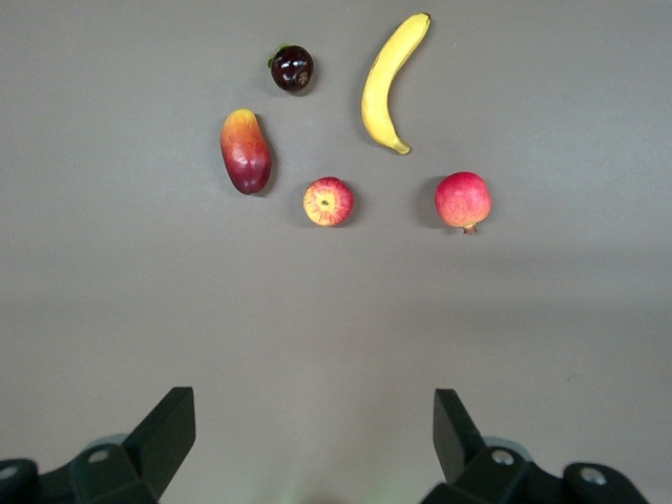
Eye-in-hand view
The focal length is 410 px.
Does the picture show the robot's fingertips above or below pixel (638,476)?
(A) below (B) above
(B)
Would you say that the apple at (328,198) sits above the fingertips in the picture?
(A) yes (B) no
(A)
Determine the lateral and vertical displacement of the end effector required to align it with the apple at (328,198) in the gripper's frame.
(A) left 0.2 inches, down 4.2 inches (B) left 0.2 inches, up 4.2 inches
(B)
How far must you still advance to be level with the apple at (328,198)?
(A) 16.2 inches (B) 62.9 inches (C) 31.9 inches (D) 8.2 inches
(A)
